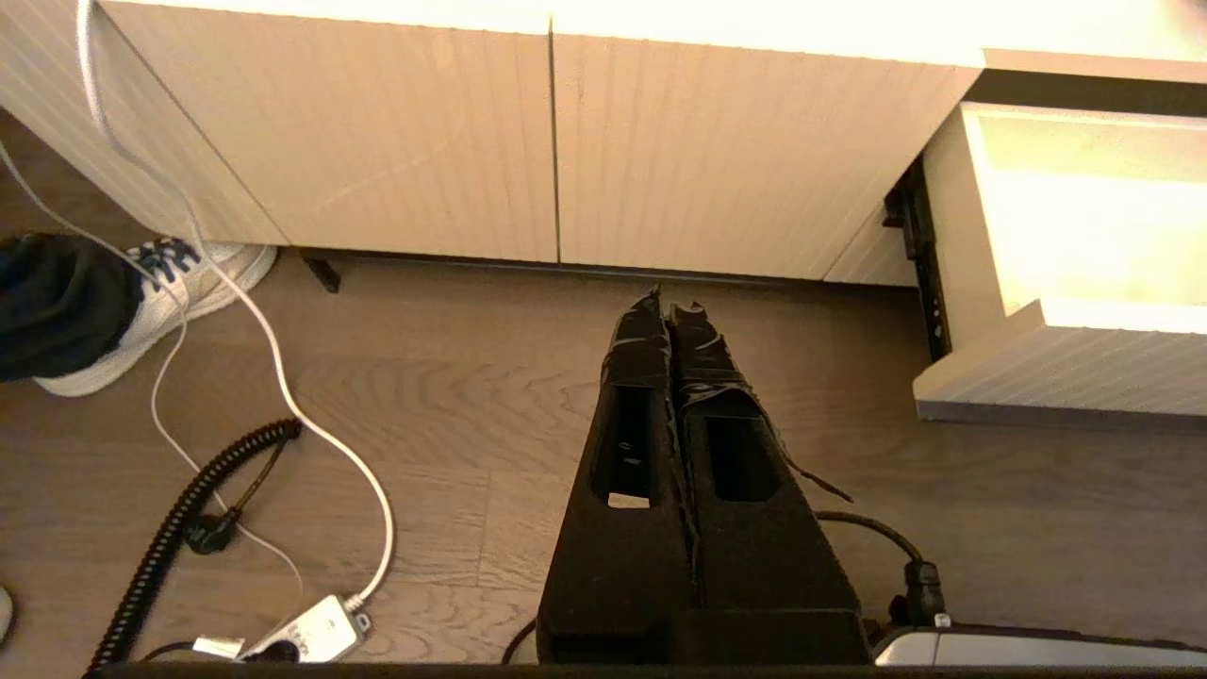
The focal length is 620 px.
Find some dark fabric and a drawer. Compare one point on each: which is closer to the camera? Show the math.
Dark fabric: pixel (69, 284), depth ~ 63.1 cm
Drawer: pixel (1066, 190), depth ~ 54.2 cm
Compare the depths: 54.2 < 63.1
Closer: drawer
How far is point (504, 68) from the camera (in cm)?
44.0
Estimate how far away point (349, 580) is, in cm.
69.4
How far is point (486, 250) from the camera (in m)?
0.69
